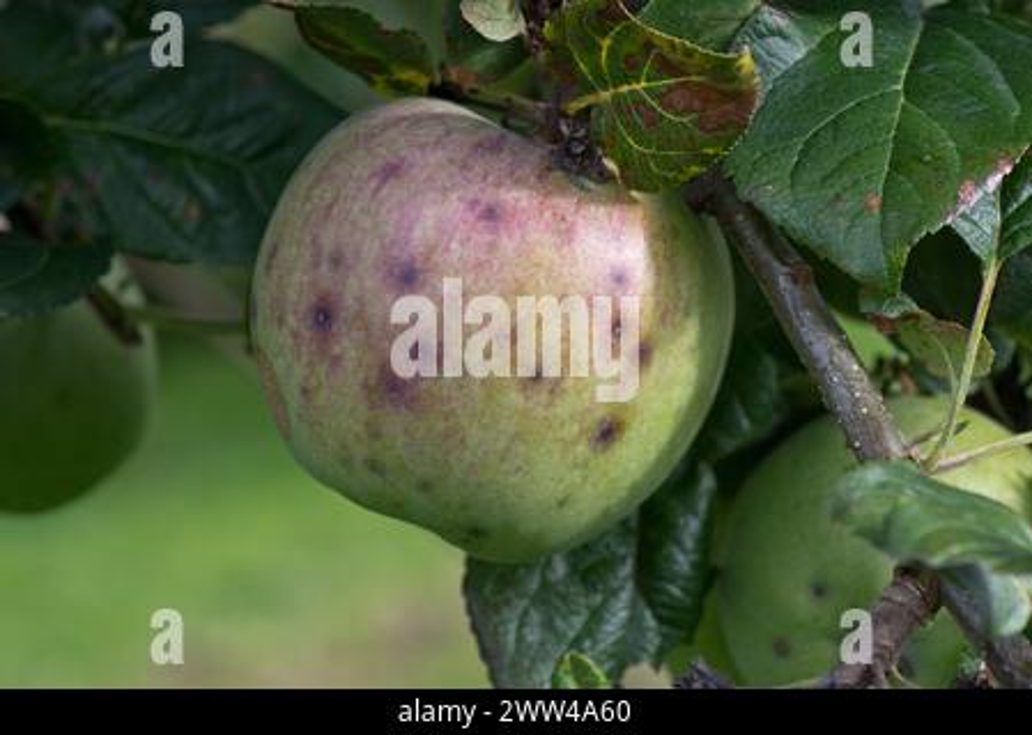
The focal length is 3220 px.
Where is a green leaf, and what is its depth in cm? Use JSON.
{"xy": [598, 591], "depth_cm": 63.3}
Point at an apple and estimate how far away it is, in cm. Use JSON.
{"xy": [463, 329], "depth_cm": 52.3}
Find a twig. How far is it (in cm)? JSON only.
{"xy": [810, 325], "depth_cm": 53.5}
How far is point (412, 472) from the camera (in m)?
0.536
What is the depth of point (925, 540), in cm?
47.2
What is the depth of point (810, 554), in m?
0.608
